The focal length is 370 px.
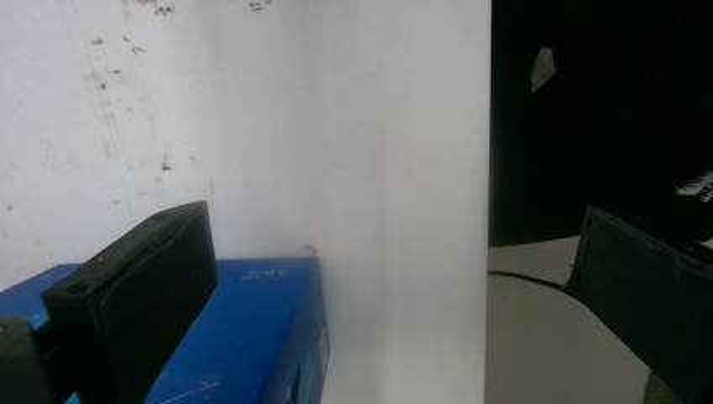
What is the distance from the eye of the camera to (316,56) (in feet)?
0.868

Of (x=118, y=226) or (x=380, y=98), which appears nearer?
(x=380, y=98)

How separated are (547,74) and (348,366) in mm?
437

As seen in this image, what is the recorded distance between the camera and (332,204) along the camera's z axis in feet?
0.971

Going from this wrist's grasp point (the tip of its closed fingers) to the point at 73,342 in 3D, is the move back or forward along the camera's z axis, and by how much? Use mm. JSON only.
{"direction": "back", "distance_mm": 56}

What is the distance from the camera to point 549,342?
105.7 centimetres

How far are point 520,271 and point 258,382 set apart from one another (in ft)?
3.224

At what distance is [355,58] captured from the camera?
0.864 ft

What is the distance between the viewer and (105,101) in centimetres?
28.5

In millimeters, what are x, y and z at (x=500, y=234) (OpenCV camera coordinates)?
(226, 51, 575)

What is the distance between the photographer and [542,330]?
104.8cm

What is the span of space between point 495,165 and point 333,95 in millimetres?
325

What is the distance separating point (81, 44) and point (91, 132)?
0.066 m

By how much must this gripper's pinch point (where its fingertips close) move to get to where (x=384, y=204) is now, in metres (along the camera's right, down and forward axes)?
(0.012, -0.006, 0.180)

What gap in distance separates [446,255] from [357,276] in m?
0.077

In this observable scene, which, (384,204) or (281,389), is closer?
(281,389)

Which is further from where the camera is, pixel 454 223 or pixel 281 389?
pixel 454 223

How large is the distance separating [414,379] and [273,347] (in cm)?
19.1

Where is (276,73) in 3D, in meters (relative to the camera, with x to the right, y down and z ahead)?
(-0.059, -0.096, 0.270)

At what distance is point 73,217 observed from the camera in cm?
31.6

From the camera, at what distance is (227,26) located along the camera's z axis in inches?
10.34

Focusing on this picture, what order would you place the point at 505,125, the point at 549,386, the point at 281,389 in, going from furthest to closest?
1. the point at 549,386
2. the point at 505,125
3. the point at 281,389

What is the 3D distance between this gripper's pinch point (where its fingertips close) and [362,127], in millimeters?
176

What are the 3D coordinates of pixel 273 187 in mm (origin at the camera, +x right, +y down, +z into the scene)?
(-67, -12, 295)

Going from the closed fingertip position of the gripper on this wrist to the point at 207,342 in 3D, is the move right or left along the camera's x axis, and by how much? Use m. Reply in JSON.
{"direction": "left", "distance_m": 0.095}

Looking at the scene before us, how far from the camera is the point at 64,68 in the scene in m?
0.279

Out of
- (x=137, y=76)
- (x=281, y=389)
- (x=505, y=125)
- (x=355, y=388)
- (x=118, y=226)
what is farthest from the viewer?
(x=505, y=125)
